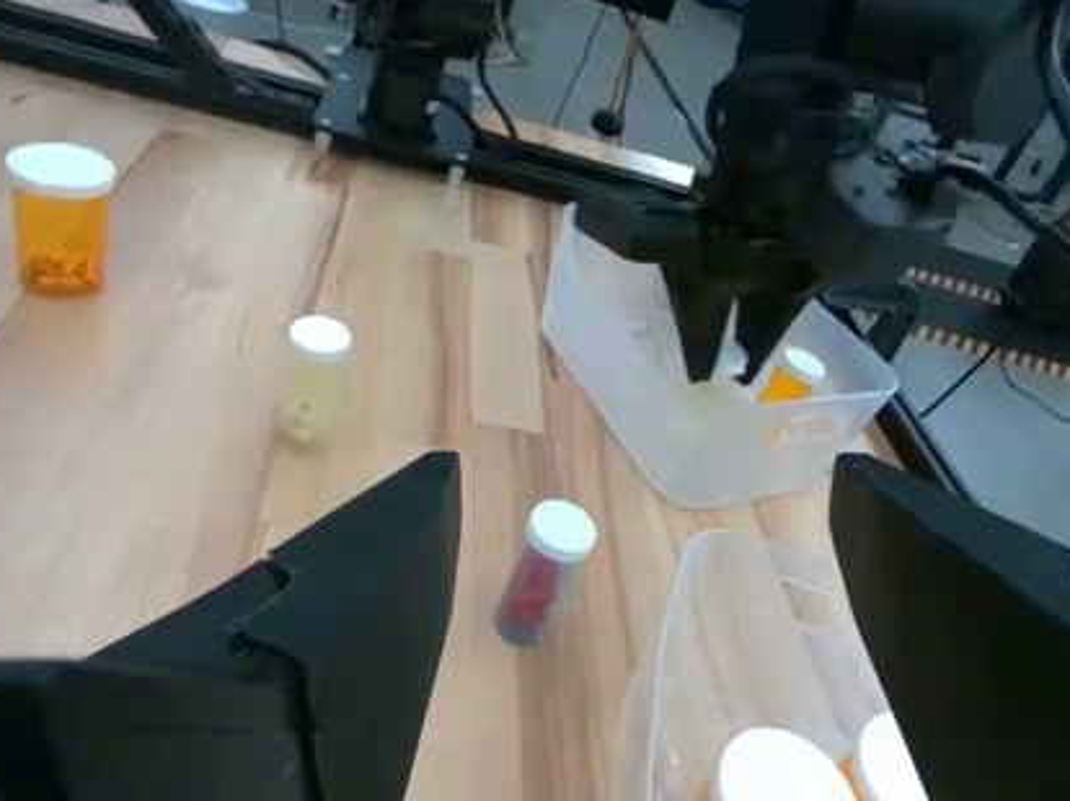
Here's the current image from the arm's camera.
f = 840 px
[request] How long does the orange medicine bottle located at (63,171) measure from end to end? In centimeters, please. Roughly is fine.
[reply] Roughly 8 cm.
